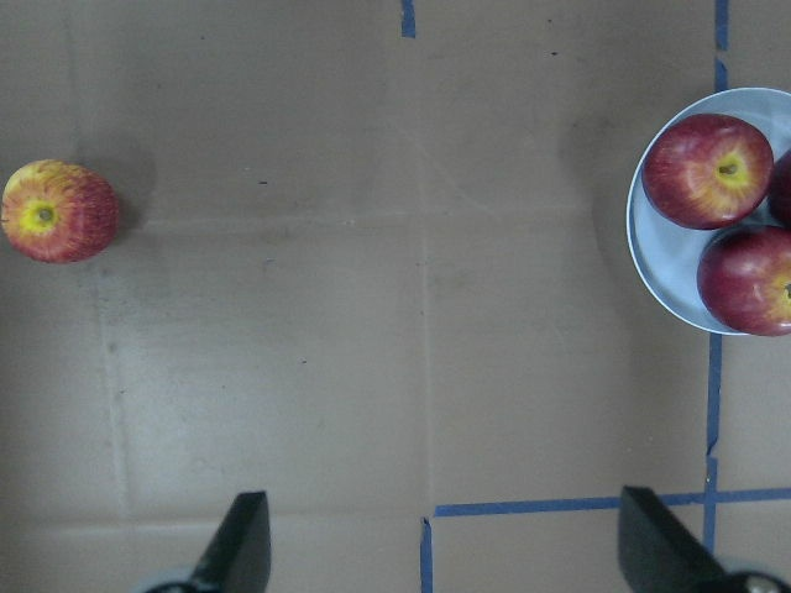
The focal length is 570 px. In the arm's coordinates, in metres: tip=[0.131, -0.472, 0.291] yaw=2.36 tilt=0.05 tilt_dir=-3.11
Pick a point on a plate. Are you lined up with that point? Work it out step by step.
Plate: at (665, 250)
Where the gripper would land: (404, 344)
Gap right in the image ≈ 0.206 m
Gap up in the image ≈ 0.069 m
Image right, in the arm's axes = (cos(yaw), sin(yaw)) = (cos(2.36), sin(2.36)) = (-0.710, 0.704)
Image up, in the arm's axes = (-sin(yaw), cos(yaw)) = (-0.704, -0.710)
Move = gap right × image right + gap up × image up = 0.206 × (-0.710, 0.704) + 0.069 × (-0.704, -0.710) = (-0.195, 0.096) m
New position = tip + move = (0.131, -0.472) + (-0.195, 0.096) = (-0.064, -0.376) m
Distance to move = √((-0.195)² + 0.096²) = 0.217 m
Lined up (within 0.02 m)? 0.217 ≥ 0.02, so no
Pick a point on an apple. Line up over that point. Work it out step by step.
Apple: at (58, 216)
Where the gripper would land: (404, 344)
Gap right in the image ≈ -0.227 m
Gap up in the image ≈ 0.103 m
Image right, in the arm's axes = (cos(yaw), sin(yaw)) = (cos(2.36), sin(2.36)) = (-0.710, 0.704)
Image up, in the arm's axes = (-sin(yaw), cos(yaw)) = (-0.704, -0.710)
Move = gap right × image right + gap up × image up = -0.227 × (-0.710, 0.704) + 0.103 × (-0.704, -0.710) = (0.089, -0.233) m
New position = tip + move = (0.131, -0.472) + (0.089, -0.233) = (0.220, -0.705) m
Distance to move = √(0.089² + (-0.233)²) = 0.249 m
Lined up before moving (within 0.02 m)? 0.249 ≥ 0.02, so no
